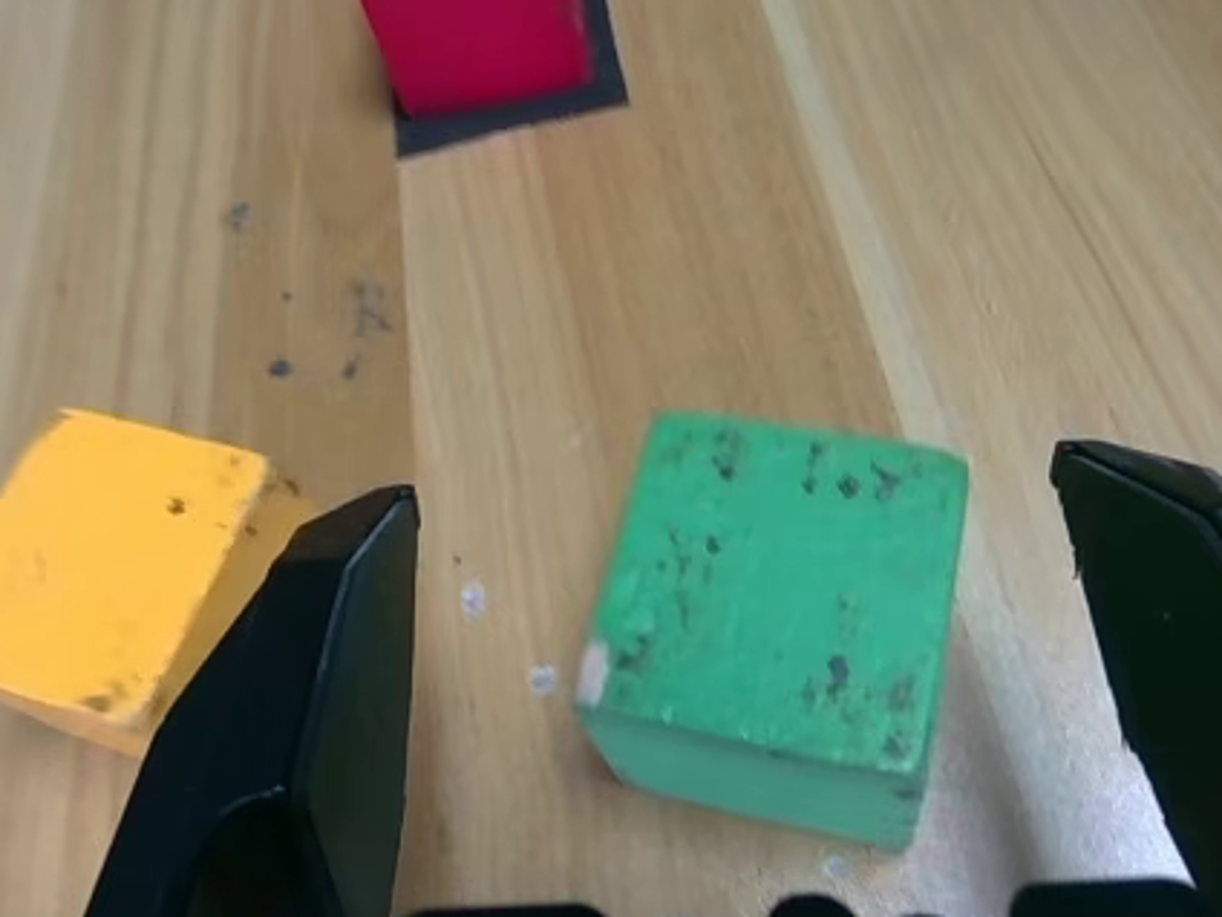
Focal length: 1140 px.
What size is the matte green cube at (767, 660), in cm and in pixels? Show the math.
True span: about 5.2 cm
Endpoints: (736, 815), (814, 427)
Span in the image = sqrt((814 - 736)^2 + (815 - 427)^2) = 396 px
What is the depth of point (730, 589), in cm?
13.1
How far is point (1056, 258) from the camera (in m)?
0.194
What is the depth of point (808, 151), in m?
0.216
